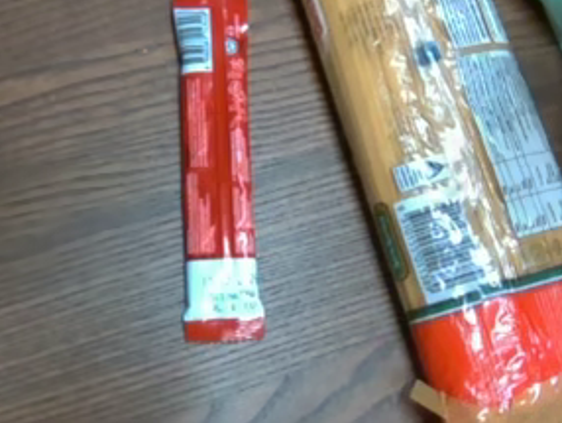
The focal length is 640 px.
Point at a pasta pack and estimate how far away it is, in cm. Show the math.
Position in the image: (460, 172)
Opposite edges: (367, 201), (546, 135)
Size in pixels = sqrt((546 - 367)^2 + (201 - 135)^2) = 191 px
Physical size ≈ 8.0 cm
Depth = focal length * physical size / size in pixels = 640 * 8.0 / 191 = 26.8 cm
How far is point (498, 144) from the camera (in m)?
0.264
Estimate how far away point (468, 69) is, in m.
0.267
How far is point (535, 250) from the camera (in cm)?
25.9
